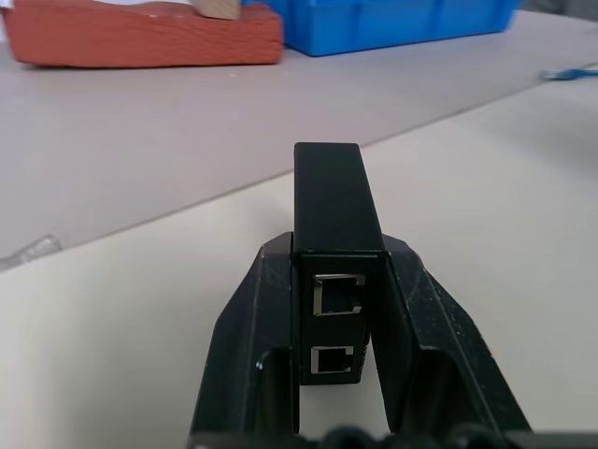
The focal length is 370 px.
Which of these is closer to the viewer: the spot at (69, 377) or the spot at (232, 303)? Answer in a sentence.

The spot at (232, 303) is closest.

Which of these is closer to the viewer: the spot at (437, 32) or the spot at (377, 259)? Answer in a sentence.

The spot at (377, 259) is closest.

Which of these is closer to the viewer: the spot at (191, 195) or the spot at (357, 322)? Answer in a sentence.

The spot at (357, 322) is closest.

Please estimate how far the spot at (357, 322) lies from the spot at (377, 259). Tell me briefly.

Best guess: 0.7in.

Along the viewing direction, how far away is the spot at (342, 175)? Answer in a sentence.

It's 3.6in away.

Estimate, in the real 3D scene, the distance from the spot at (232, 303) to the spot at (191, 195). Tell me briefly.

4.9in or so.

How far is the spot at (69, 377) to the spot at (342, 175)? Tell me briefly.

About 3.8in apart.

